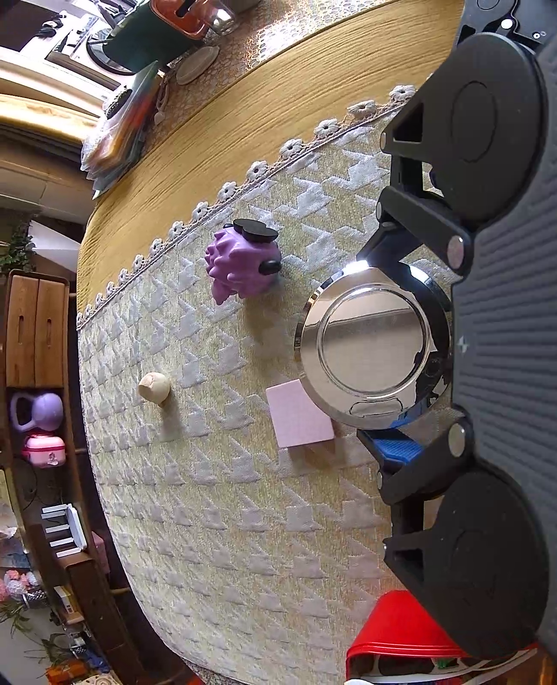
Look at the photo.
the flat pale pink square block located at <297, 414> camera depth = 20.4 cm.
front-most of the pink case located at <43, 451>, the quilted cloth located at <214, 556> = The quilted cloth.
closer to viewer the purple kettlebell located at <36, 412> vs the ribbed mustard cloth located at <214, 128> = The ribbed mustard cloth.
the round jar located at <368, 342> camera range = 12.3 cm.
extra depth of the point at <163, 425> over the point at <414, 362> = 17.5 cm.
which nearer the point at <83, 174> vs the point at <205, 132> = The point at <205, 132>.
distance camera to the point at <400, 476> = 8.5 cm.
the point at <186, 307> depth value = 28.3 cm.
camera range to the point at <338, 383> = 12.8 cm.
